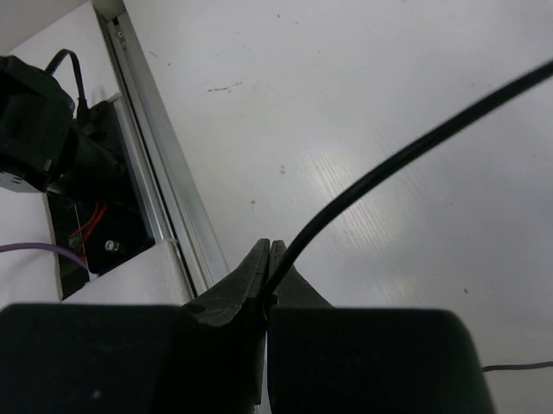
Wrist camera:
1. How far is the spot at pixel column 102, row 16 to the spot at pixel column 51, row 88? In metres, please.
approximately 0.29 m
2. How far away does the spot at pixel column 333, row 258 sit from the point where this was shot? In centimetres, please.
approximately 27 cm
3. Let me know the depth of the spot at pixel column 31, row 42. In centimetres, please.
approximately 48 cm
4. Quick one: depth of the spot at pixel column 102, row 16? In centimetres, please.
approximately 48 cm
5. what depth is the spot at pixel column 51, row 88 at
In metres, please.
approximately 0.26 m
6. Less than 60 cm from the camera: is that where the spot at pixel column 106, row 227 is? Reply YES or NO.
YES
